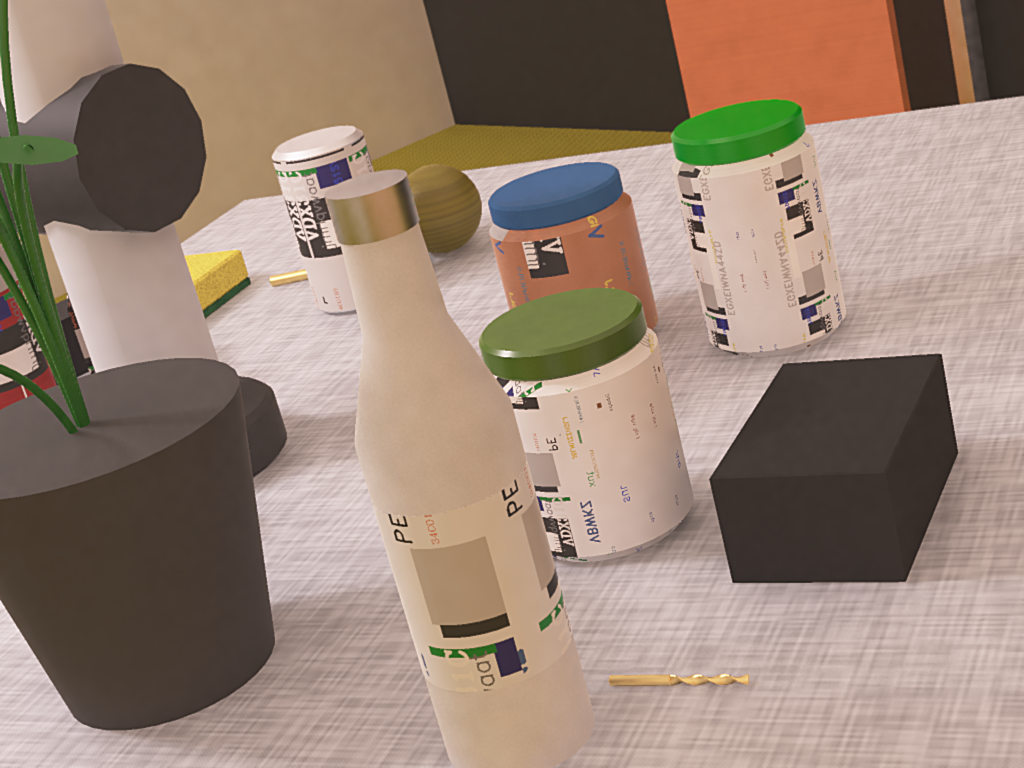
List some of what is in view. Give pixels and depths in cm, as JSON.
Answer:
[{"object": "jar", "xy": [568, 235], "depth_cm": 102.7}]

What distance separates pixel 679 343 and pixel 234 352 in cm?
35.2

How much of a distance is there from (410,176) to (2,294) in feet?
1.094

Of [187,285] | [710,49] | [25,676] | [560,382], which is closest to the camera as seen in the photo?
[560,382]

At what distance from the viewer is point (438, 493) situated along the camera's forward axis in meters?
0.635

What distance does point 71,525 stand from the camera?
728mm

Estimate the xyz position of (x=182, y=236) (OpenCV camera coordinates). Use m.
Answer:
(-0.902, -0.404, 4.873)

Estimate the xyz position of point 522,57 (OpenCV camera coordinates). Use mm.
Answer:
(30, -923, 5033)

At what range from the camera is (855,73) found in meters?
3.502

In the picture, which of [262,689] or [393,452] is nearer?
[393,452]

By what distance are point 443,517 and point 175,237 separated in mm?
425

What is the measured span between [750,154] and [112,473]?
16.00 inches

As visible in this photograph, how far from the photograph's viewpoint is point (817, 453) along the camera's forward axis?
75.3 cm

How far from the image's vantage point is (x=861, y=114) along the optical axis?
11.592ft

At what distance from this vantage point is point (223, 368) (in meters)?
0.810

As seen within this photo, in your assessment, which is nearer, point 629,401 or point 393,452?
point 393,452

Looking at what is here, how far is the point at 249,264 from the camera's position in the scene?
1.456 m

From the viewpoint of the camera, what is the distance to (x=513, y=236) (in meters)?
1.041
